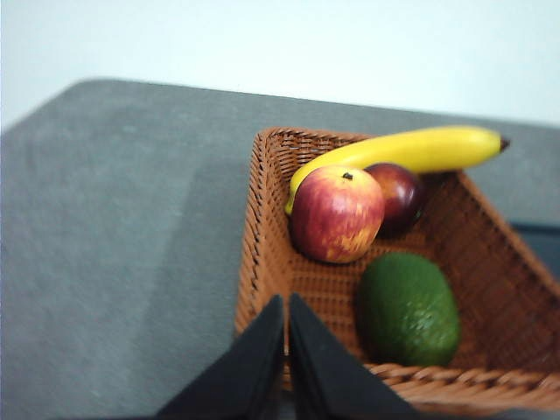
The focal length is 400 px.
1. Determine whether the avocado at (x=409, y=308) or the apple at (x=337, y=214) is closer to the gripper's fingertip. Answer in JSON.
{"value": "avocado"}
